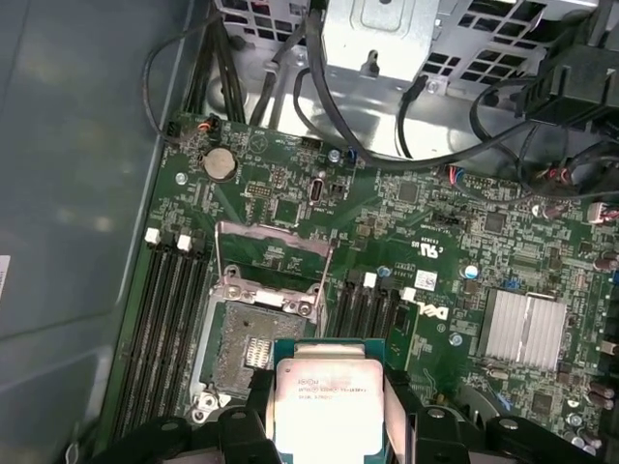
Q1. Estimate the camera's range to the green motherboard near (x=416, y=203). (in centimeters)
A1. The depth is 24.8 centimeters.

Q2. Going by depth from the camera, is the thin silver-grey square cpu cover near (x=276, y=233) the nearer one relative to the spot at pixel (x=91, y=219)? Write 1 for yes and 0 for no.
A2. 0

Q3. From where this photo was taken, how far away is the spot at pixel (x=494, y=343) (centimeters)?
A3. About 23.0 centimeters.

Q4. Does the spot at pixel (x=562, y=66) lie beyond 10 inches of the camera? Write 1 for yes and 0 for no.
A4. 0

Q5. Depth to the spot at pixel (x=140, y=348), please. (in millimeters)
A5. 245 millimeters from the camera.

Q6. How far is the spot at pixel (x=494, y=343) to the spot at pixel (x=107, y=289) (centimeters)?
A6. It comes to 23.3 centimeters.

